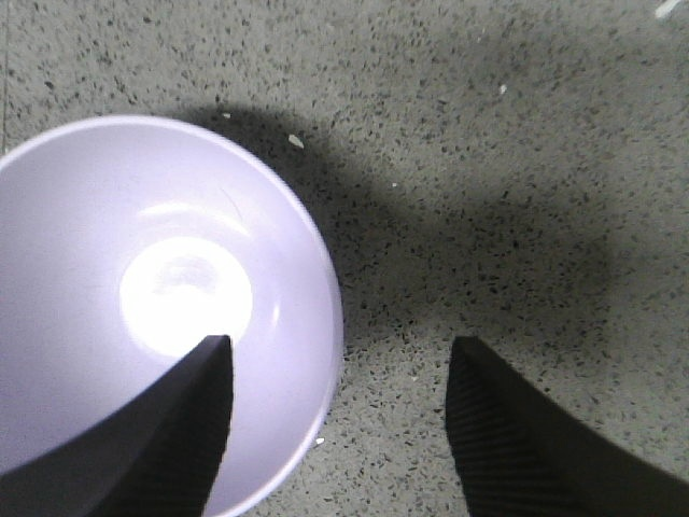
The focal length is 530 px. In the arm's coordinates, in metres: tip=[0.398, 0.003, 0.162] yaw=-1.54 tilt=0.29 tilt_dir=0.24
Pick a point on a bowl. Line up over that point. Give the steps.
Bowl: at (152, 237)
Where the gripper would land: (356, 289)
Gap right in the picture ≈ -0.082 m
Gap up in the picture ≈ 0.022 m
Picture right, in the arm's axes = (cos(yaw), sin(yaw)) = (cos(-1.54), sin(-1.54)) = (0.031, -1.000)
Picture up, in the arm's axes = (-sin(yaw), cos(yaw)) = (1.000, 0.031)
Move = gap right * picture right + gap up * picture up = -0.082 * (0.031, -1.000) + 0.022 * (1.000, 0.031) = (0.019, 0.083) m
New position = tip + move = (0.398, 0.003) + (0.019, 0.083) = (0.417, 0.086) m
Distance to move = sqrt(0.019^2 + 0.083^2) = 0.085 m
Already lined up (within 0.02 m)? 0.085 >= 0.02, so no
